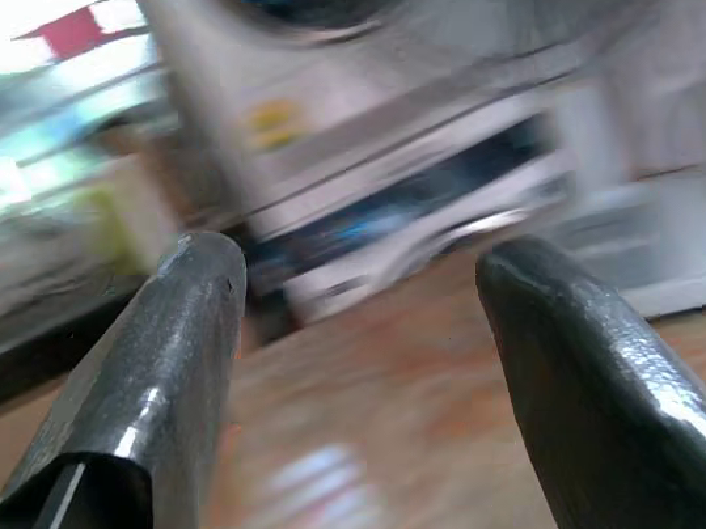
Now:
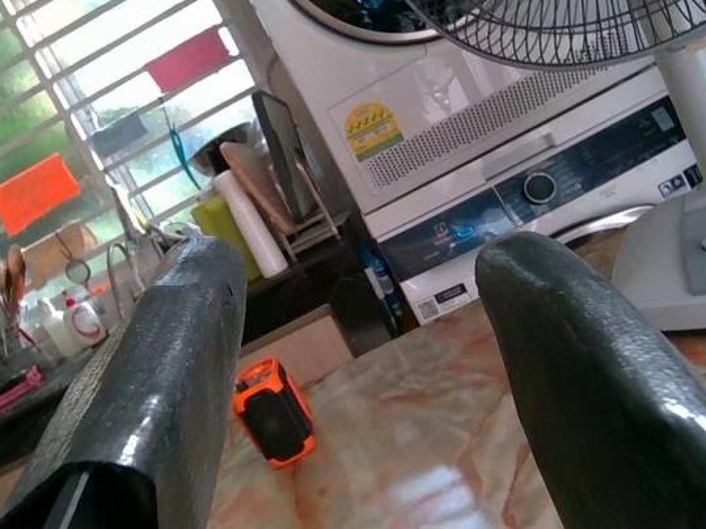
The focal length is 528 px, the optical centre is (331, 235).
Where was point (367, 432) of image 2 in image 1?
[275, 426]
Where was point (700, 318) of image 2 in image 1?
hidden
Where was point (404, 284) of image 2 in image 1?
[301, 277]
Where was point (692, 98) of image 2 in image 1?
[570, 120]
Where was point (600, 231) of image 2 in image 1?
[481, 230]
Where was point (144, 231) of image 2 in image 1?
[11, 215]
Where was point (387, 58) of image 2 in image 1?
[292, 53]
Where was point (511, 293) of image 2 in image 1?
on the gripper
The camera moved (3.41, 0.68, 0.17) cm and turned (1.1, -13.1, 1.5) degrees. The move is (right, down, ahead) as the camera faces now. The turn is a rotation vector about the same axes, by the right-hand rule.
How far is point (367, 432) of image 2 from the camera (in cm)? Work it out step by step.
In image 1: (275, 426)
Lens distortion: small
Without the rotation = (275, 426) rotated by (-1.1, 13.1, -1.5) degrees = (402, 438)
Shift in x = 402 - 367 = 35 px
Pixels from centre = 402 - 331 = 71 px
Depth = (focal length · move right - pixels from centre · move ahead) / shift = (528 · 3.41 - 71 · 0.17) / 35 = (1800.48 - 12.07) / 35 = 1788.41 / 35 = 51.1 cm
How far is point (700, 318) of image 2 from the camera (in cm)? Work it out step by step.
In image 1: hidden, so can't triangulate
Estimated depth ≈ 39.6 cm
